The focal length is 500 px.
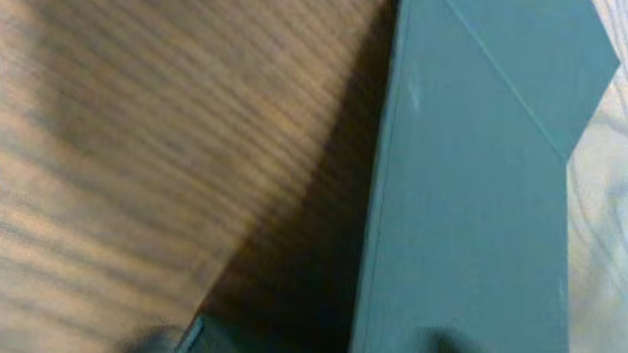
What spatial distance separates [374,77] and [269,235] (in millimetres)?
78

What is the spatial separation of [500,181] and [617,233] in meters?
0.247

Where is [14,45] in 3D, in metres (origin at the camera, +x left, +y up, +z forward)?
(0.080, 0.035, 0.129)

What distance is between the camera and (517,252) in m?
0.259

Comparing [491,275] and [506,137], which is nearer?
[491,275]

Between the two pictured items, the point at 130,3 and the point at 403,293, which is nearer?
the point at 130,3

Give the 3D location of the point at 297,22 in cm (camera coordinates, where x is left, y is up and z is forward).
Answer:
(0.6, 5.5, 18.0)

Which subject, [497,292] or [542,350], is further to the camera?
[542,350]

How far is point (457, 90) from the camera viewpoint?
22.6 cm

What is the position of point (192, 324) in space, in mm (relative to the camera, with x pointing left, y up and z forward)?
(47, -57, 191)

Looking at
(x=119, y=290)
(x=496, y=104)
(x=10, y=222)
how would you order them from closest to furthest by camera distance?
(x=10, y=222), (x=119, y=290), (x=496, y=104)

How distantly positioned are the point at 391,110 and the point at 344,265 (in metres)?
0.081

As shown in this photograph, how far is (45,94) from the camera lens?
13.7cm

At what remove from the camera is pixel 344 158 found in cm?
21.4

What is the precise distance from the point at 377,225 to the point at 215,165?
6.1 centimetres

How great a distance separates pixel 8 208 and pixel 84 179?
22 mm

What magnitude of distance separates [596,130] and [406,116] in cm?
22.0

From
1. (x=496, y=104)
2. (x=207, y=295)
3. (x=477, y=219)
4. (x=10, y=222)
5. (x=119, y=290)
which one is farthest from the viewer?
(x=496, y=104)

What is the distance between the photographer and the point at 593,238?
0.401 m

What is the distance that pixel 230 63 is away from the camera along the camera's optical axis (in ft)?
0.554

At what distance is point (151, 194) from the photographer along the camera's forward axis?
16.5 cm

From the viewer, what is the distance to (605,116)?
352 mm

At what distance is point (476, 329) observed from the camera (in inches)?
8.47
